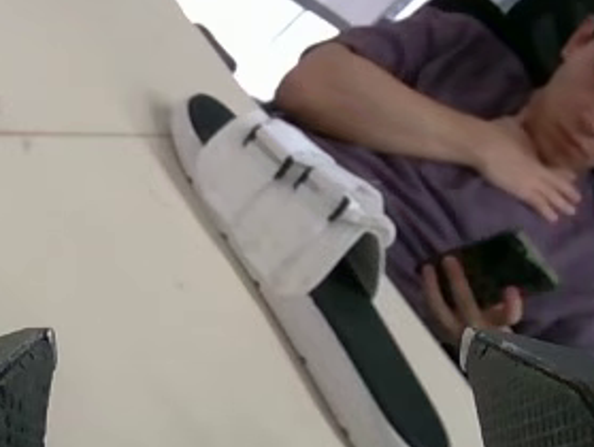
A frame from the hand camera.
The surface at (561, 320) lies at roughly 1087mm from the camera.
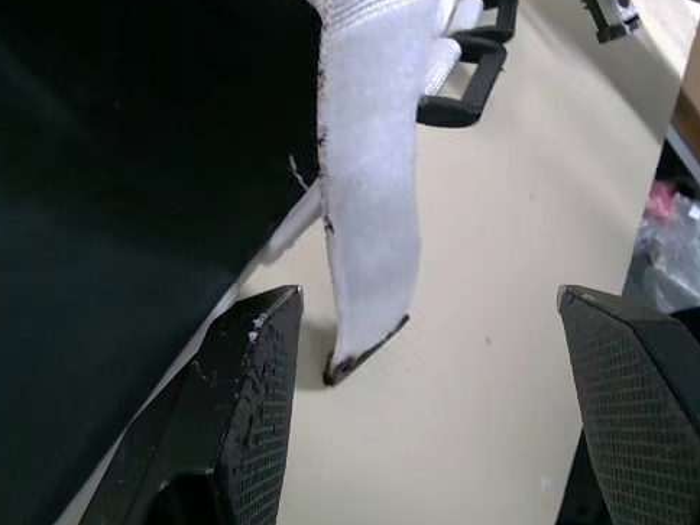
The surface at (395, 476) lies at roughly 152mm from the camera.
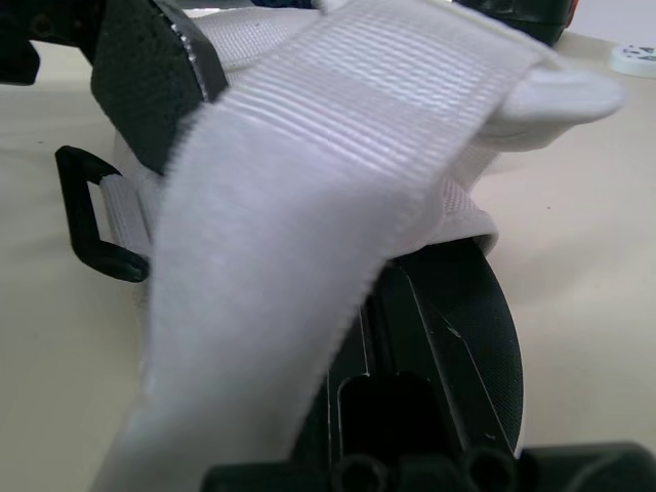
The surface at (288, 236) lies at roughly 69mm from the camera.
